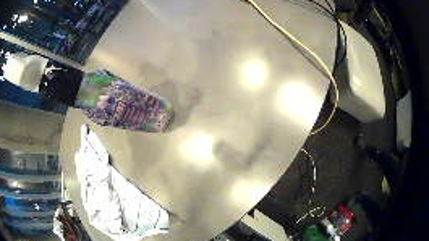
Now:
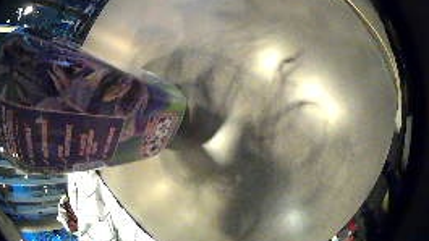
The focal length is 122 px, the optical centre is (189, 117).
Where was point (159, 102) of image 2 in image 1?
[161, 106]
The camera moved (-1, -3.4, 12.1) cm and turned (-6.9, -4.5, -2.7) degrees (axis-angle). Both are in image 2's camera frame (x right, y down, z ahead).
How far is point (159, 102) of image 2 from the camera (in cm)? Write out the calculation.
Same point in image 1: (161, 106)
Lens distortion: small
Without the rotation = (161, 106) rotated by (6.9, 4.5, 2.7) degrees = (171, 90)
Disparity in x = 171 - 159 = 12 px
Pixels from centre = 171 - 189 = -18 px
Depth = (focal length * move right - pixels from centre * move ahead) / disparity = (122 * (-1) - (-18) * 12.1) / 12 = (-122 - (-217.8)) / 12 = 95.8 / 12 = 8.0 cm
